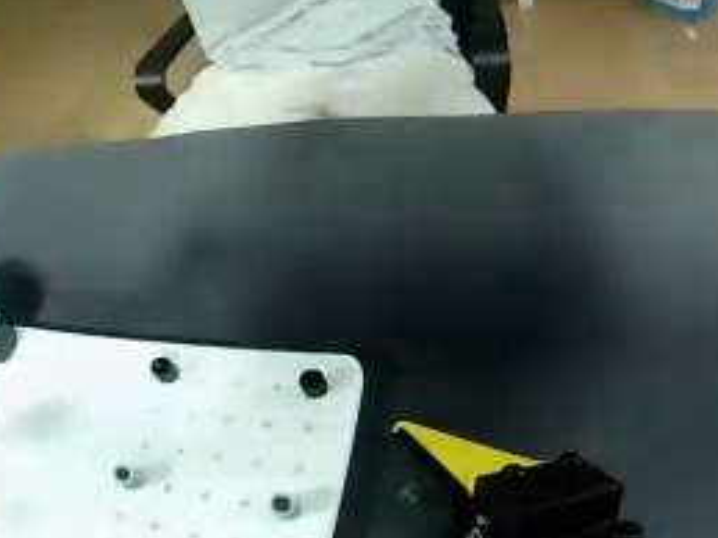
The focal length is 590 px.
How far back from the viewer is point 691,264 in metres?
0.292

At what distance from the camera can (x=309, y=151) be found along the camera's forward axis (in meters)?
0.393

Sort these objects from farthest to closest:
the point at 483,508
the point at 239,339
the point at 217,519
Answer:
the point at 239,339 > the point at 217,519 > the point at 483,508

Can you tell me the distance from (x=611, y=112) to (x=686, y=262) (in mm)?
124

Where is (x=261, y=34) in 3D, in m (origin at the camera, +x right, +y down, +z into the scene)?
(-0.119, -0.312, 0.732)

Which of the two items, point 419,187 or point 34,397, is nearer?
point 34,397

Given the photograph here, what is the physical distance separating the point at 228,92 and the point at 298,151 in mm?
453

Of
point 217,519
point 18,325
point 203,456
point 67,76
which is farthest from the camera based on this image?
point 67,76

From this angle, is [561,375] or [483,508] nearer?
[483,508]

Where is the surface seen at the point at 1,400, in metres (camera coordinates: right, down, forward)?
(-0.208, 0.084, 0.297)

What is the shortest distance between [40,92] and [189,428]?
225.7cm

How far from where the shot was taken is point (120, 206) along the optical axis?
15.48 inches

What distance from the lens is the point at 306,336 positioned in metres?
0.307

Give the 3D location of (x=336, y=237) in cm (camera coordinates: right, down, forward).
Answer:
(-1.3, -1.9, 34.5)

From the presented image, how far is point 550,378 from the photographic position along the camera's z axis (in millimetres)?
272

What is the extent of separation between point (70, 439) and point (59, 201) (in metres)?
0.214

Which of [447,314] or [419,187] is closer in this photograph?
[447,314]

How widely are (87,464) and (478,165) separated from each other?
0.285 metres

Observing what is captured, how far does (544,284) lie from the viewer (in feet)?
0.995

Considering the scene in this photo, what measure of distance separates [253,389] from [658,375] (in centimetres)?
20.4

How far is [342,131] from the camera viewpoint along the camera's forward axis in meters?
0.401

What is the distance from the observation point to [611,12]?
1686 mm

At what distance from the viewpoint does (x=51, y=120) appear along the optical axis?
1887 mm
